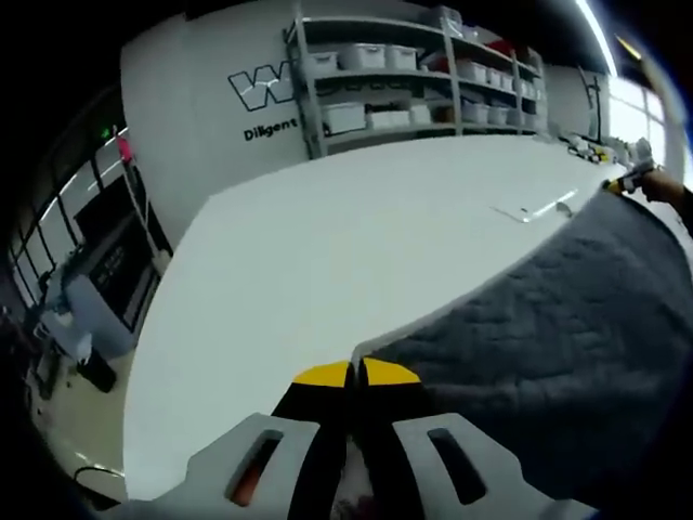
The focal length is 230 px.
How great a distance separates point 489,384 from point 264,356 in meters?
0.14

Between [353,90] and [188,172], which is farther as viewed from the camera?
[353,90]

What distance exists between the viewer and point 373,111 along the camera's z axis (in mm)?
2217

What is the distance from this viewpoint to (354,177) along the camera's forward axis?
17.27 inches

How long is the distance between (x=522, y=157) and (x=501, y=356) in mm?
666

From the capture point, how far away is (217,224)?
37.4 centimetres

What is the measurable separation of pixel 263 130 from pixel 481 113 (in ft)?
8.55

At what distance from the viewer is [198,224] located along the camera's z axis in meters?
0.41

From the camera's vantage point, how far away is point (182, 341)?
6.21 inches

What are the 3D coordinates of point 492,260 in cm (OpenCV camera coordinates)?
(11.5, 0.1, 16.2)

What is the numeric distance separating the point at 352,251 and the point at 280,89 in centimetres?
234.8

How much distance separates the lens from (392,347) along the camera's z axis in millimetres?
122

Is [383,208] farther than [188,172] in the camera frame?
No

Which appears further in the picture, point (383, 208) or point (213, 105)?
point (213, 105)

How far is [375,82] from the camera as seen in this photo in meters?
2.03

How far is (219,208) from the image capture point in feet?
1.53

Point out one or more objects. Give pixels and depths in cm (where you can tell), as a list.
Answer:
- white wall carrying dark lettering [265,92]: 169.9 cm
- tabletop stand shelves [402,77]
- white tabletop [347,250]: 22.8 cm

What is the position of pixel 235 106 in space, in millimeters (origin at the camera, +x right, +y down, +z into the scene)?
(-1098, -1454, 1641)
